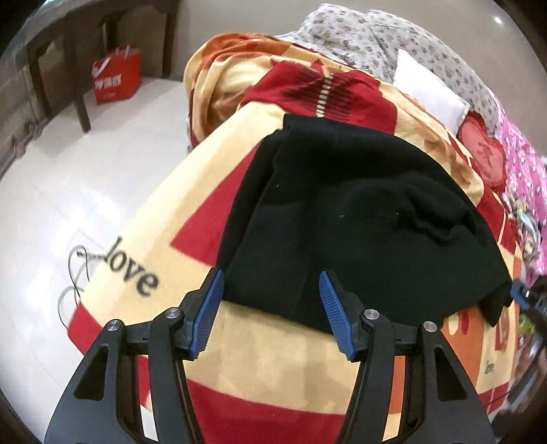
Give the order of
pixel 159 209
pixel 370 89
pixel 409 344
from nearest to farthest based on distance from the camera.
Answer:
pixel 409 344 < pixel 159 209 < pixel 370 89

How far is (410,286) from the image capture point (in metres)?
0.16

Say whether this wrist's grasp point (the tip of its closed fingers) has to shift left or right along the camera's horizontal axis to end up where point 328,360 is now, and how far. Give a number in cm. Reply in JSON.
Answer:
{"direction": "right", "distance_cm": 4.3}

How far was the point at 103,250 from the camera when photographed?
56.6cm

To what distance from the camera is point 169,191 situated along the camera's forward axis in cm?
16.5

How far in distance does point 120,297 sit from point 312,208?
163 millimetres

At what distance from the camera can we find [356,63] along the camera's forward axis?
2.041 ft

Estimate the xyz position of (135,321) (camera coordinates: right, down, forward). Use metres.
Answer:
(-0.092, 0.067, 0.110)

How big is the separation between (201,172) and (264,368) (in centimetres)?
16.7

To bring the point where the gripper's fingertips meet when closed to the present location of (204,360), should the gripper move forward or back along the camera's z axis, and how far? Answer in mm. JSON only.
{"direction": "back", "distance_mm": 19}

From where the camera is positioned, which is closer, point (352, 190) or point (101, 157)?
point (352, 190)

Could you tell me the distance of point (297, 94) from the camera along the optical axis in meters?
0.27

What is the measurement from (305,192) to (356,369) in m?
0.15

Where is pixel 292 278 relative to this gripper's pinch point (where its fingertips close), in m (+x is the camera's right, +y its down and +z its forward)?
(0.015, 0.003, 0.008)

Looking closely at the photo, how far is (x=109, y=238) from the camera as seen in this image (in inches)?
23.37

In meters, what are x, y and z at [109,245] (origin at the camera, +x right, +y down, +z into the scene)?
(-0.569, 0.078, 0.581)

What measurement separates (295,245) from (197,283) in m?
0.07

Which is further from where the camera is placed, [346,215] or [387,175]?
[387,175]

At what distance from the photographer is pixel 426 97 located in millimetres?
532

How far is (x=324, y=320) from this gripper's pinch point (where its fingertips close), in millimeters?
53

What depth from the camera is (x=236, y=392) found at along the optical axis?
0.343 ft

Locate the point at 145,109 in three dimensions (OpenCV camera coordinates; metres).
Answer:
(-0.746, -0.677, 0.960)

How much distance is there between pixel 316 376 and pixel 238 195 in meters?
0.14

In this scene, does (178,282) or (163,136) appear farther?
(163,136)

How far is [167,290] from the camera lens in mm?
127

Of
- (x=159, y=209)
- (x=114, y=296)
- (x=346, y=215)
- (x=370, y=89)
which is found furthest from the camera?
(x=370, y=89)

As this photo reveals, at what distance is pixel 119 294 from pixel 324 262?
15.4cm
